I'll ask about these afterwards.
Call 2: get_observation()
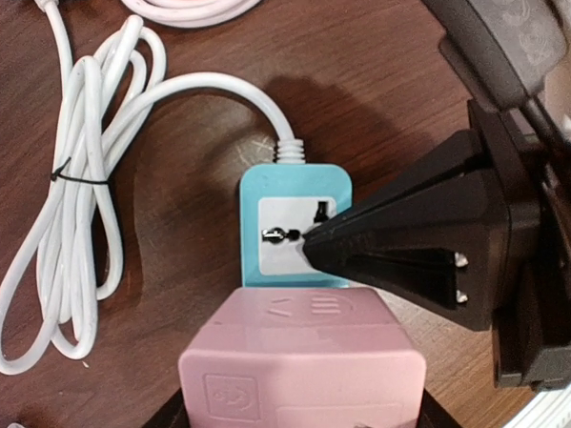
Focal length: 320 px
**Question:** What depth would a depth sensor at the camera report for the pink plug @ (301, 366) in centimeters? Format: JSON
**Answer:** {"answer_cm": 6.5}

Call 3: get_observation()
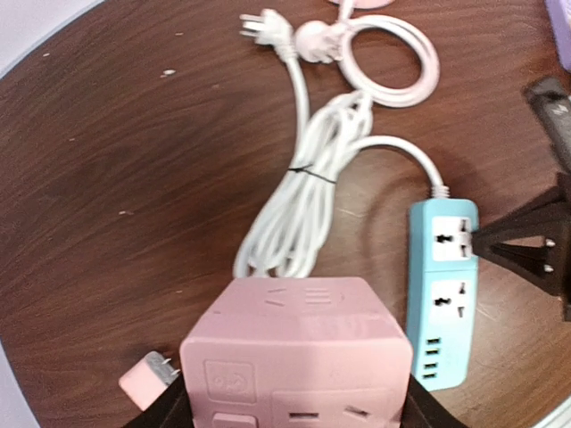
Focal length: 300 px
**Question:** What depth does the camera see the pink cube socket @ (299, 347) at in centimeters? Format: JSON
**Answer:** {"answer_cm": 6.7}

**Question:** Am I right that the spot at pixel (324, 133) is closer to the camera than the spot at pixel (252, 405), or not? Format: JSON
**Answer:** {"answer": false}

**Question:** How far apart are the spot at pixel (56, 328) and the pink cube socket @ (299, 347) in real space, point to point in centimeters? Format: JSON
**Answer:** {"answer_cm": 32.6}

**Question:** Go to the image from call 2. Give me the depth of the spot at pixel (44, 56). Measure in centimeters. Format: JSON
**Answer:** {"answer_cm": 13.8}

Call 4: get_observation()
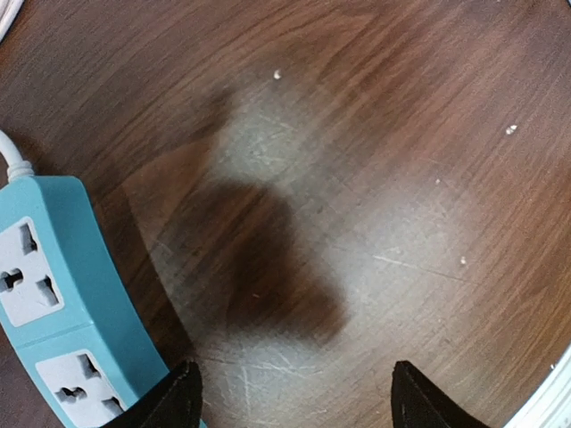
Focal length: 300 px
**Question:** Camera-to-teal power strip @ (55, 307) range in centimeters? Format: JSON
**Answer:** {"answer_cm": 7.9}

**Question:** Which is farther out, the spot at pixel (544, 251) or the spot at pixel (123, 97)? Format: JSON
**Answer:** {"answer": "spot at pixel (544, 251)"}

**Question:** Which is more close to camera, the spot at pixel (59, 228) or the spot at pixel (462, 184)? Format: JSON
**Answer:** {"answer": "spot at pixel (59, 228)"}

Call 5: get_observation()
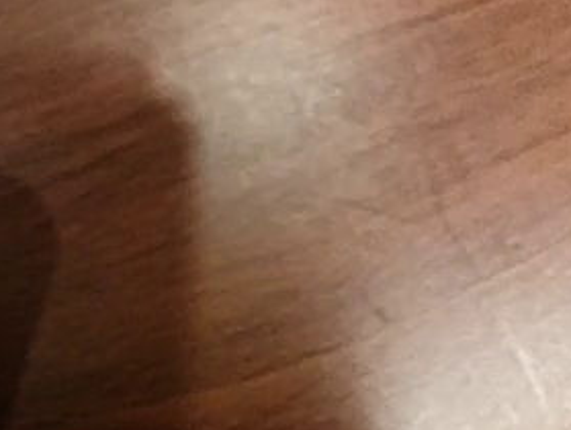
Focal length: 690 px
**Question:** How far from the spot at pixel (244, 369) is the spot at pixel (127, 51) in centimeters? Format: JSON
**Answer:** {"answer_cm": 4.5}

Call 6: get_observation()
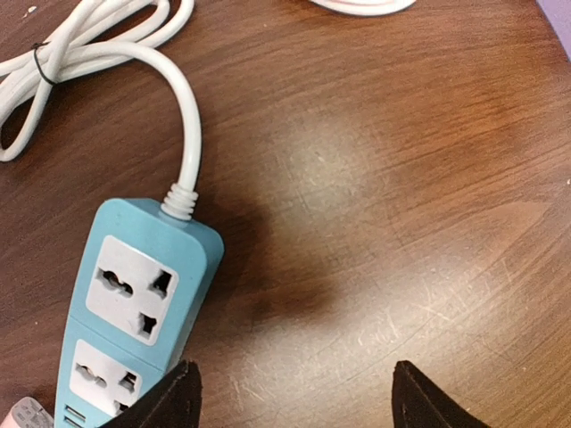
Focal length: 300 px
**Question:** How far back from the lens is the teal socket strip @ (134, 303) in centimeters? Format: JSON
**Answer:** {"answer_cm": 10.0}

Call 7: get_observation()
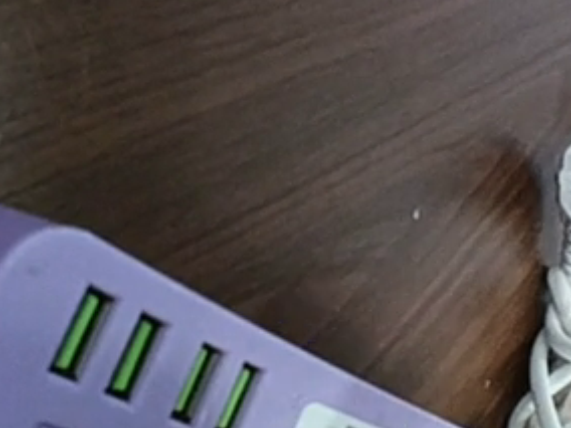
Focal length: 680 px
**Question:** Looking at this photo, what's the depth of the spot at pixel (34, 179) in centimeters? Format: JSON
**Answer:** {"answer_cm": 10.9}

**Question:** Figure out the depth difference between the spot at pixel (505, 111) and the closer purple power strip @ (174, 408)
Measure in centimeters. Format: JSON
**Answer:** {"answer_cm": 12.9}

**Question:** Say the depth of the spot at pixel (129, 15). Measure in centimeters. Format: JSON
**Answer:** {"answer_cm": 11.9}

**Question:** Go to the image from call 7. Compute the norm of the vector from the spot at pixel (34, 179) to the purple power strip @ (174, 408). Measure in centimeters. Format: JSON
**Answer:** {"answer_cm": 4.5}

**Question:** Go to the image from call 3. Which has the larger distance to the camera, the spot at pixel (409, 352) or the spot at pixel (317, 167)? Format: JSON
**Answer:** {"answer": "spot at pixel (317, 167)"}

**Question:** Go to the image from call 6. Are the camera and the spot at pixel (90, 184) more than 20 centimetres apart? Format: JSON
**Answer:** {"answer": false}

